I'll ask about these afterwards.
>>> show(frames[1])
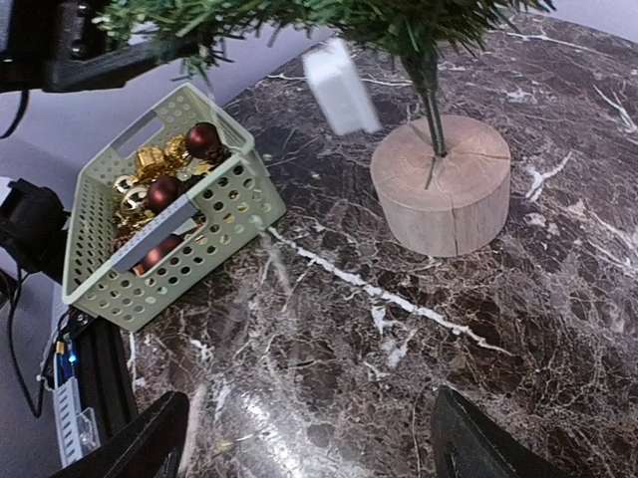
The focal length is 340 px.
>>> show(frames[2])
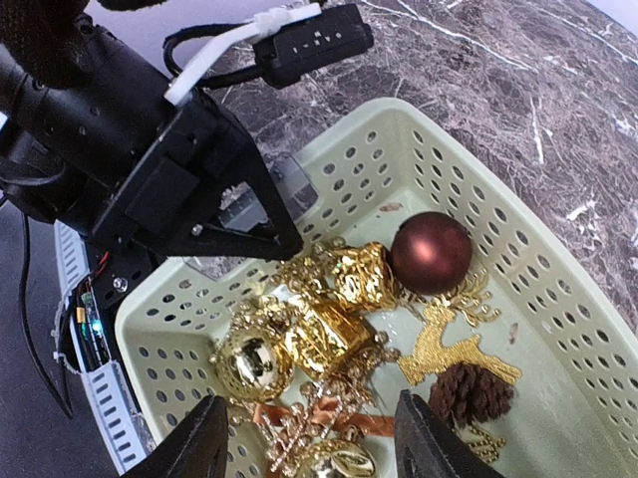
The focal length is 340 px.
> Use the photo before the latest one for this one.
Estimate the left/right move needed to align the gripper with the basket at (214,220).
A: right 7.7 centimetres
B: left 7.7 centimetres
B
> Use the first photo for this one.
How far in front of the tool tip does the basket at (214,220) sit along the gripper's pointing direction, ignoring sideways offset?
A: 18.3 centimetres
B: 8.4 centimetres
A
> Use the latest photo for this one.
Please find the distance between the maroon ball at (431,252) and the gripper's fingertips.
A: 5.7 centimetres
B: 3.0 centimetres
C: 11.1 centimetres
C
